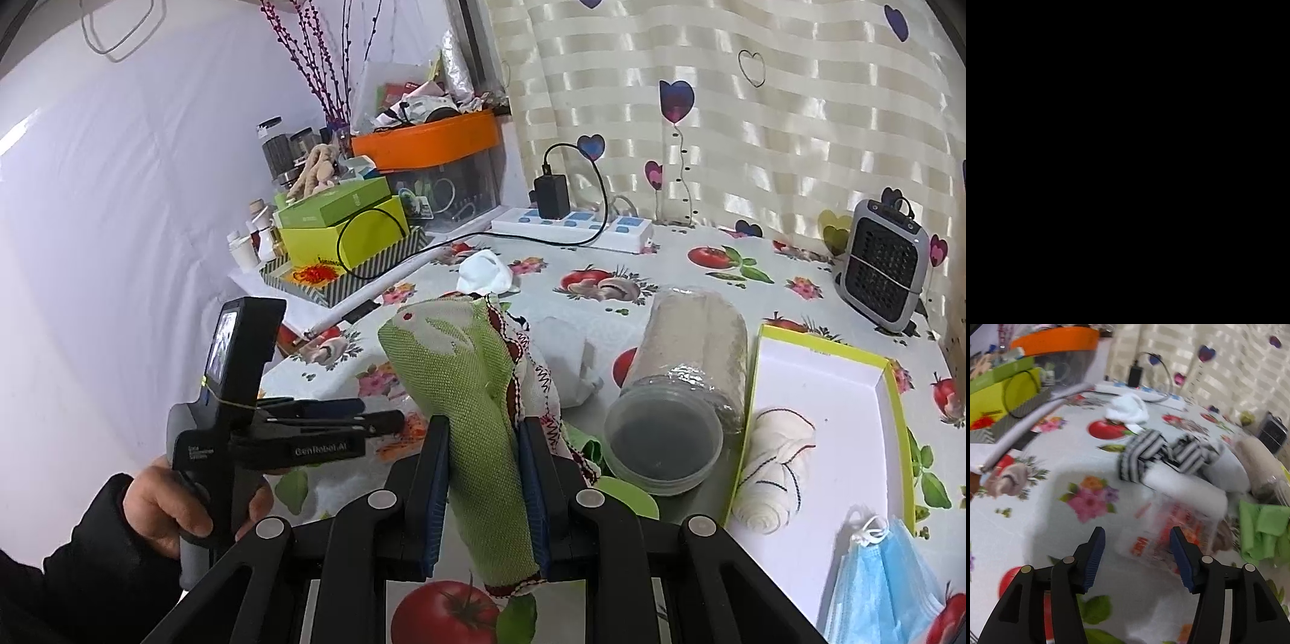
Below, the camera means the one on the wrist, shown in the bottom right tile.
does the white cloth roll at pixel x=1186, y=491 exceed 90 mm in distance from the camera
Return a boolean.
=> true
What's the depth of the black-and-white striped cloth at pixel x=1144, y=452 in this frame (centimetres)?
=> The camera is 16.3 cm from the black-and-white striped cloth at pixel x=1144, y=452.
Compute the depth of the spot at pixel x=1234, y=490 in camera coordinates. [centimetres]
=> 16.4 cm.
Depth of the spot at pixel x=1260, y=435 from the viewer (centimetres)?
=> Its depth is about 35.3 cm.
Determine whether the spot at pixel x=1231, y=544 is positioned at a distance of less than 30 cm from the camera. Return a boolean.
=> true
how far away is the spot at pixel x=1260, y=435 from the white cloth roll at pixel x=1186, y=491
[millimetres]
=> About 467 mm, straight-line.
